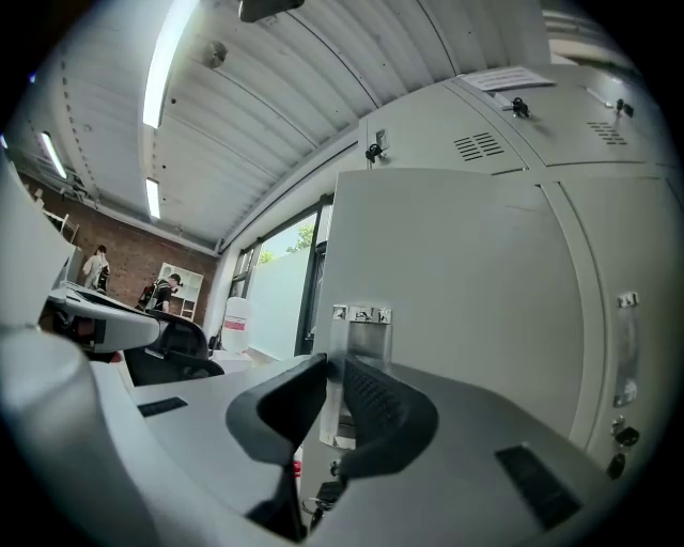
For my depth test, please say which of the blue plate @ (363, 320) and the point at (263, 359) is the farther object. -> no blue plate visible
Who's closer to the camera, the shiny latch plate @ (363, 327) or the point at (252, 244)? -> the shiny latch plate @ (363, 327)
